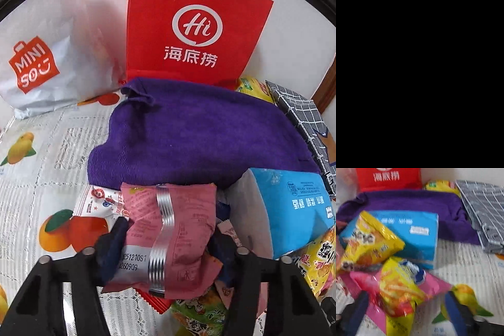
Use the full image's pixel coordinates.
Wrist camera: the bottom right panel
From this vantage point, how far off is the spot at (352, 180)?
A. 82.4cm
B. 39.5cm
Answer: B
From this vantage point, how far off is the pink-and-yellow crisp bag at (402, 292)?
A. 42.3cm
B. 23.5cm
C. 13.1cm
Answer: C
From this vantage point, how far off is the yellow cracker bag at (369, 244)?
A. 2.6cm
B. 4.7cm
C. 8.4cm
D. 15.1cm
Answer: D
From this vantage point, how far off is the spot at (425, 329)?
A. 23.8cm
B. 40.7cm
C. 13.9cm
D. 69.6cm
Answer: C
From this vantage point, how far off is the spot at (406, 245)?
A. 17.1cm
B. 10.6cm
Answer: A
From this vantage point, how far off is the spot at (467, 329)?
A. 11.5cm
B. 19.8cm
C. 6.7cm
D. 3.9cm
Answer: C
